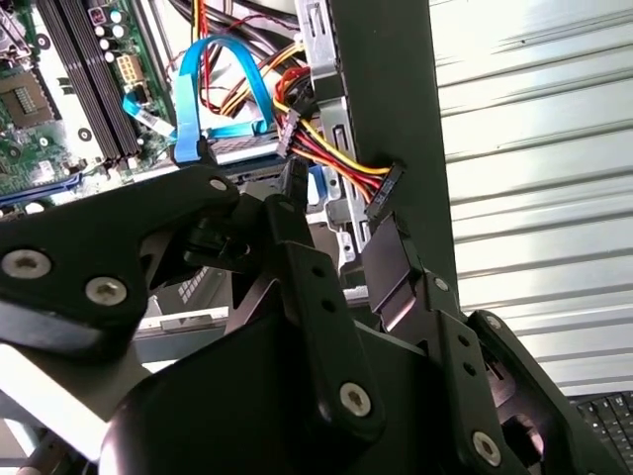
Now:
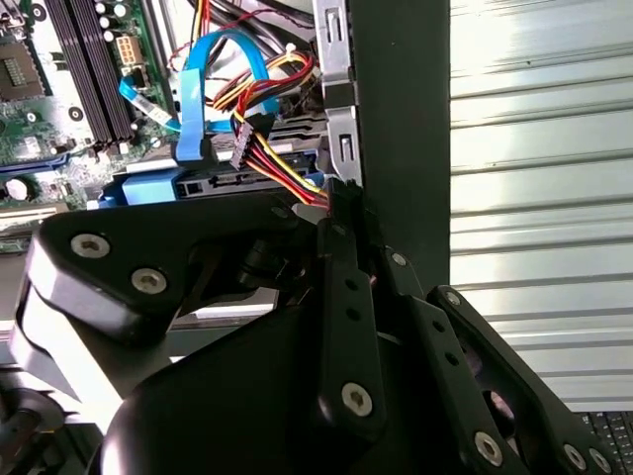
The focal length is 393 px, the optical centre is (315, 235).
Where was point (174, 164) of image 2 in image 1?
[177, 169]
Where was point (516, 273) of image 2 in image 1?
[531, 255]
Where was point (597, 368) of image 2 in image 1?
[625, 346]
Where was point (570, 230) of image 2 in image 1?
[581, 206]
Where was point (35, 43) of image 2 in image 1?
[42, 70]
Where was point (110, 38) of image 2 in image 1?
[111, 58]
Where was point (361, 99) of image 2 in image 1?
[349, 90]
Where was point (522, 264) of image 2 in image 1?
[536, 245]
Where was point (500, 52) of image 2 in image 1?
[493, 34]
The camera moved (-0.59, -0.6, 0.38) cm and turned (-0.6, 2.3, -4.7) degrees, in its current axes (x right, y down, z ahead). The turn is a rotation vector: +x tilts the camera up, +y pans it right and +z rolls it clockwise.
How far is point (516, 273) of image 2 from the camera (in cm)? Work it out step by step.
Same point in image 1: (531, 255)
Lens distortion: small
Without the rotation = (531, 255) rotated by (0.6, -2.3, 4.7) degrees = (509, 267)
Parallax in x = 509 - 516 = -7 px, too small to triangulate
Depth ≈ 37.8 cm
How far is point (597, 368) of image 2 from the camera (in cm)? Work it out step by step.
Same point in image 1: (625, 346)
Lens distortion: small
Without the rotation = (625, 346) rotated by (0.6, -2.3, 4.7) degrees = (590, 362)
Parallax in x = 590 - 597 = -7 px, too small to triangulate
Depth ≈ 41.8 cm
